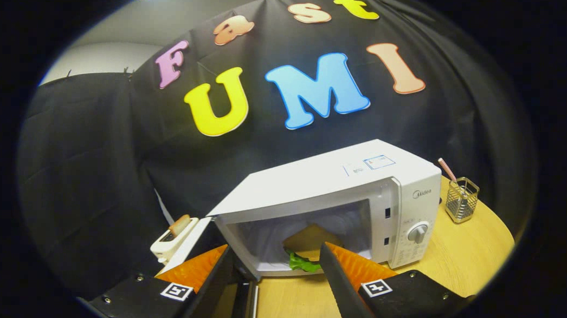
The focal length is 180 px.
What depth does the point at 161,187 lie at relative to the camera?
775mm

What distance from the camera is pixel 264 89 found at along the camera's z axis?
0.652m

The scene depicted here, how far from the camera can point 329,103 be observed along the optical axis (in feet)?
2.024

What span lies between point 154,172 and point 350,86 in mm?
1035

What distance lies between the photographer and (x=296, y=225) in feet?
1.459

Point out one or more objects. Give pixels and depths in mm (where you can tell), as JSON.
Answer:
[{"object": "microwave door", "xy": [240, 302], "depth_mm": 219}, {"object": "sandwich", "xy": [310, 246]}]

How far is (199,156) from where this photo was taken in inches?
29.30

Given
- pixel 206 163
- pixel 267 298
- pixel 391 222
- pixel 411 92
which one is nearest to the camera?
pixel 391 222

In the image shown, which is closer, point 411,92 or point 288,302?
point 288,302

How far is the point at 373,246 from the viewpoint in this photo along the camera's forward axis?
242 mm

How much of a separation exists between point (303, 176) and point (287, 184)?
0.138ft

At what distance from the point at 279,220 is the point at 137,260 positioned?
0.767 m

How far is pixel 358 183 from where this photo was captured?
22.0 cm

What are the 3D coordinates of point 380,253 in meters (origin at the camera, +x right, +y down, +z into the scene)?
(0.179, 0.187, 0.241)

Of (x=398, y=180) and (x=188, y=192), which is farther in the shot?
(x=188, y=192)

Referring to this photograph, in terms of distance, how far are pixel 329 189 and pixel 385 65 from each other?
26.52 inches

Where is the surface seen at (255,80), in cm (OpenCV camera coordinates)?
(-11.0, -37.2, 65.2)

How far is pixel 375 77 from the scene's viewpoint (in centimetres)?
55.4
